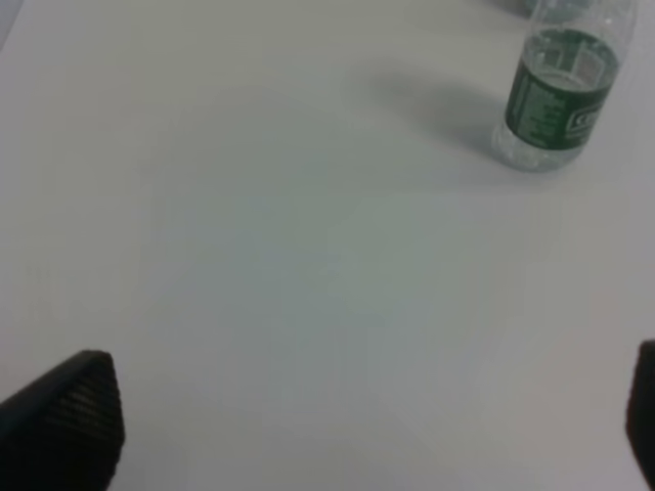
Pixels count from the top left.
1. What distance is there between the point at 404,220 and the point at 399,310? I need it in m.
0.073 meters
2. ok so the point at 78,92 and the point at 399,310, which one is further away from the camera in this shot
The point at 78,92
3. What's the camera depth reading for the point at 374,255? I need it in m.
0.403 meters
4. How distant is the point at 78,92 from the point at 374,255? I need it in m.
0.286 meters
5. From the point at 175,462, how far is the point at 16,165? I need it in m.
0.263 meters
